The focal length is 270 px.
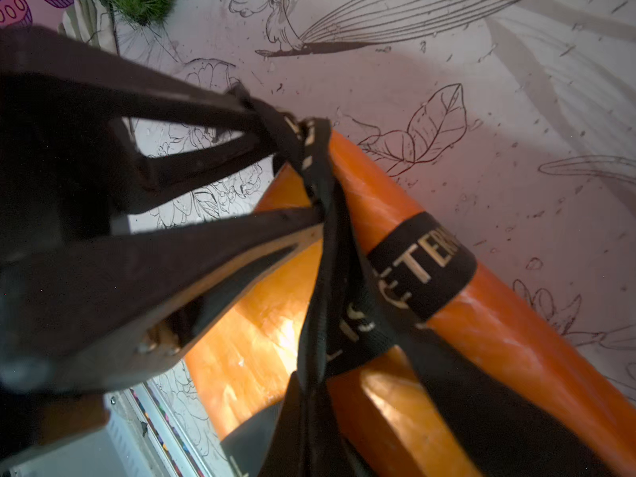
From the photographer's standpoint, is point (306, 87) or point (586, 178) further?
point (306, 87)

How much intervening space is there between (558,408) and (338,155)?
0.088 m

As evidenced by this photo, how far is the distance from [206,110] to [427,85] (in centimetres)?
12.9

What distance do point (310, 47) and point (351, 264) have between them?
0.556ft

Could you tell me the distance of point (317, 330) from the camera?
8.2cm

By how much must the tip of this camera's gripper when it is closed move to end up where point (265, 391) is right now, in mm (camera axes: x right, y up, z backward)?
(-16, -7, -9)

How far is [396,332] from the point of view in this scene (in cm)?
7.5

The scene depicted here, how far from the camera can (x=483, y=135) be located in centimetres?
14.3

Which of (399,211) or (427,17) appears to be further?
(427,17)

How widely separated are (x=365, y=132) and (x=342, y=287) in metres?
0.119

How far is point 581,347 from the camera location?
128mm

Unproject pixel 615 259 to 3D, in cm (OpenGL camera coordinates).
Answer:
(12.8, -0.8, -12.3)

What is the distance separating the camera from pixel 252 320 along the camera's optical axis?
0.108 m

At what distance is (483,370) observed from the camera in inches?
2.89

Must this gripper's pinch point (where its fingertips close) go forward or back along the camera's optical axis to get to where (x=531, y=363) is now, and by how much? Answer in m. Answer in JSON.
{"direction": "back", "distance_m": 0.024}

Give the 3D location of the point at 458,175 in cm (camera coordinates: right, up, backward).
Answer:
(7.6, 3.2, -14.9)

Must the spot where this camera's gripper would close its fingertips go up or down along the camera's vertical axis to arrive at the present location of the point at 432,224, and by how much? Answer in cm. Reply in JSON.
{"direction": "up", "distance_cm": 5.3}

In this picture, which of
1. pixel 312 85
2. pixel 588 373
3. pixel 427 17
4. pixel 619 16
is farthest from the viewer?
pixel 312 85

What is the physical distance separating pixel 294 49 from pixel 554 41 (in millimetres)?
151

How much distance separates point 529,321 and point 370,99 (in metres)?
0.141

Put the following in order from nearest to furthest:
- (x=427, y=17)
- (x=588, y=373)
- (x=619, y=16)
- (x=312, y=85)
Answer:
(x=588, y=373)
(x=619, y=16)
(x=427, y=17)
(x=312, y=85)

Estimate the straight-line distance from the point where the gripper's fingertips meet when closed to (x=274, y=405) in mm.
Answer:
18

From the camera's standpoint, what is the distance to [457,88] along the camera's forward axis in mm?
148

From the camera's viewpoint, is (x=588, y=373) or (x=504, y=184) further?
(x=504, y=184)

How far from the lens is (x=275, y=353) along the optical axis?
4.07 inches

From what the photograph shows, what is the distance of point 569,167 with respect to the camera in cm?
12.8

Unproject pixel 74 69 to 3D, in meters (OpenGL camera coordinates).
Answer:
(-0.061, 0.040, -0.064)
